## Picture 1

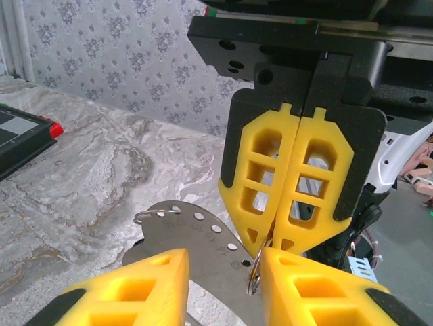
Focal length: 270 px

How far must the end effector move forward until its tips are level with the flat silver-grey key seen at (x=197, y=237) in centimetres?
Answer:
approximately 1.8 centimeters
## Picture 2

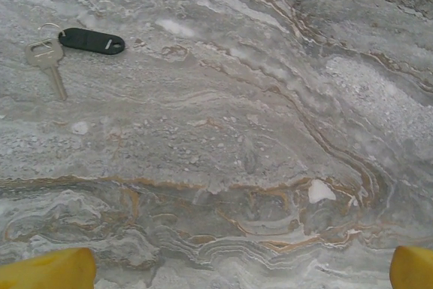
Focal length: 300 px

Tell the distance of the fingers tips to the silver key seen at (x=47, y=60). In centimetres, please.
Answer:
approximately 21.8 centimeters
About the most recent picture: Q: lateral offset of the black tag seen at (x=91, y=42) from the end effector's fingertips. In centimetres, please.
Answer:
11.6 centimeters left
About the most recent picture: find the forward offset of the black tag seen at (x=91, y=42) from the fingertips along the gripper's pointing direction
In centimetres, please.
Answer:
approximately 17.1 centimeters
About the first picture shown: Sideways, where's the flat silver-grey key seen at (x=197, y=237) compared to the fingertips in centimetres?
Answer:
1.1 centimeters left
